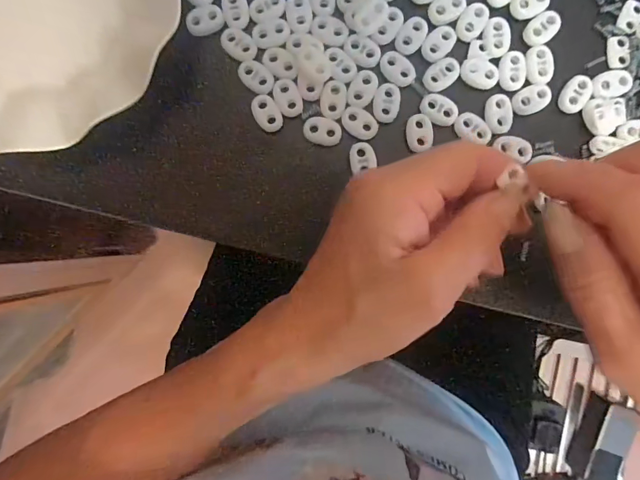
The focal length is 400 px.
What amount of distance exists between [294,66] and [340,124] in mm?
44

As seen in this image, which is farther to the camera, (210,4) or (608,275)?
(210,4)

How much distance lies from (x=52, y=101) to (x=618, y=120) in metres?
0.33

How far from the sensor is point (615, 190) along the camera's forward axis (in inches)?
5.33

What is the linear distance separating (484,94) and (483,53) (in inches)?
0.90

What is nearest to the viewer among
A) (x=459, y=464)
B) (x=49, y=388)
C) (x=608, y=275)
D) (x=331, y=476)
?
(x=608, y=275)

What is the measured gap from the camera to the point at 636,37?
0.24 metres

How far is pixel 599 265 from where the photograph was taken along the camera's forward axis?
147 millimetres

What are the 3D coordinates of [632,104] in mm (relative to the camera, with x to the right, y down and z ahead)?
(185, -80, 235)

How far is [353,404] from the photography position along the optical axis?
295 millimetres

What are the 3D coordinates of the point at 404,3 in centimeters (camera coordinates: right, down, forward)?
(5.0, -14.0, 23.7)

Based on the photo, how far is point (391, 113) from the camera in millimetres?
236

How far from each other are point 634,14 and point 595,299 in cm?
19.9

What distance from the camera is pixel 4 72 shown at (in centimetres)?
23.9

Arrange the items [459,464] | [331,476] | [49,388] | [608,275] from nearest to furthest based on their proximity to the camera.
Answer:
[608,275] → [331,476] → [459,464] → [49,388]

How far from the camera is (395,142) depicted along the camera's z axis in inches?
9.45

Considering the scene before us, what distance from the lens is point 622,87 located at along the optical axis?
232mm

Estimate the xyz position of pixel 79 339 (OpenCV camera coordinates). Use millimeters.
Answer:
(-559, 229, 932)

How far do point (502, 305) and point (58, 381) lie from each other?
3.357ft

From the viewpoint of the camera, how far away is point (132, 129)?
0.23m

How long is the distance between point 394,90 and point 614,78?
12.8cm

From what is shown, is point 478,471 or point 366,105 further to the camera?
point 478,471

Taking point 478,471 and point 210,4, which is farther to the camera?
point 478,471
